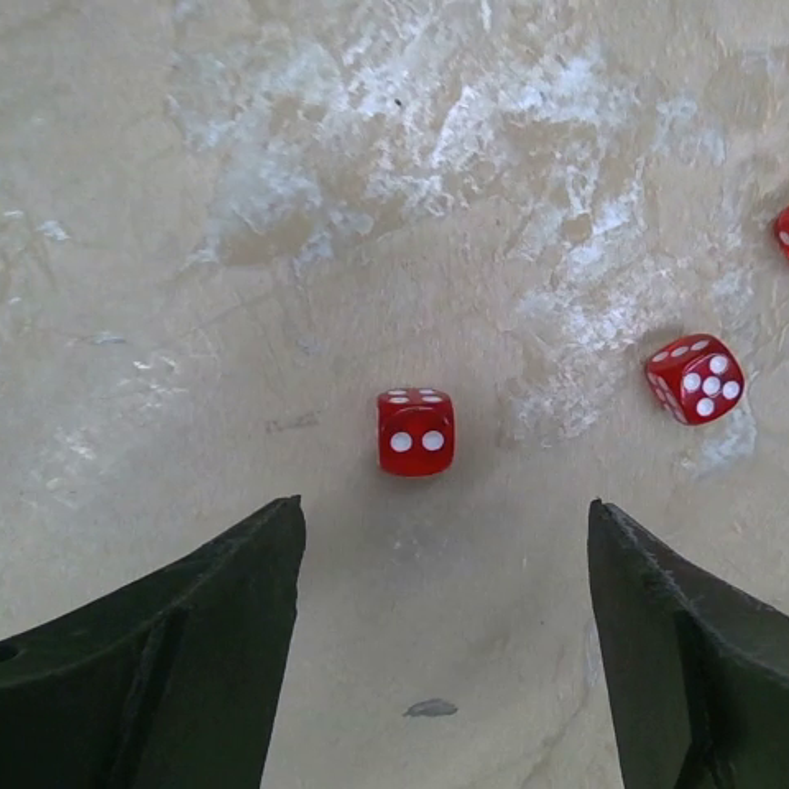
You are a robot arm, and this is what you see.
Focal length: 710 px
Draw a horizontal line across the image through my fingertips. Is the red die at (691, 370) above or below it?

The red die at (691, 370) appears above the fingertips in the image.

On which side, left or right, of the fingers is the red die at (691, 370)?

Compared with the jaws, the red die at (691, 370) is off to the right.

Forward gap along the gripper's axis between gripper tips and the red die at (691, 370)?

Projected onto the approach axis, the distance from the fingertips to the red die at (691, 370) comes to 0.038 meters.

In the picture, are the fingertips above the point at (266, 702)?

Yes.

